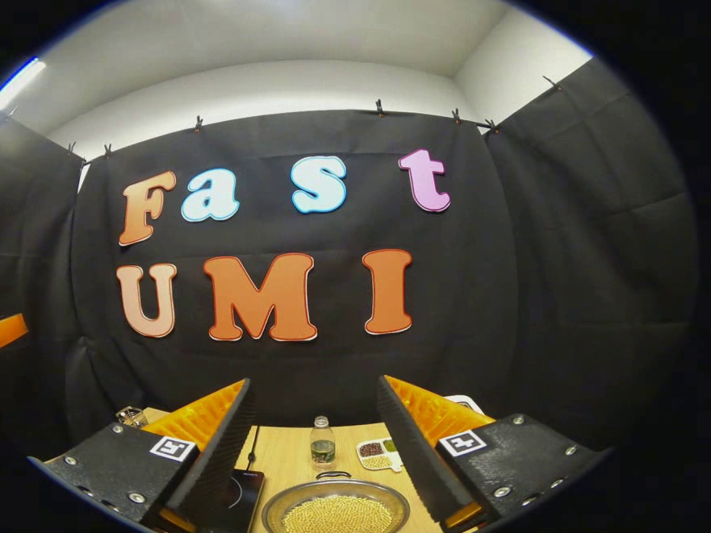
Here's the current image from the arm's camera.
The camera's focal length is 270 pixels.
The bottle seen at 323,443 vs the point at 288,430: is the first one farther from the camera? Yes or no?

no

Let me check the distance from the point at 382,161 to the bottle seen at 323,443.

100.8 cm

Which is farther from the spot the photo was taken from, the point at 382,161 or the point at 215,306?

the point at 382,161

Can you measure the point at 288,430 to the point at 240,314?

46.1 cm

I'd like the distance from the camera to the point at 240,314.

74.2 cm

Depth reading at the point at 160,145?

75.8 cm

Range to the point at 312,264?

80.1 cm

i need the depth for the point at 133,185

69.4 cm

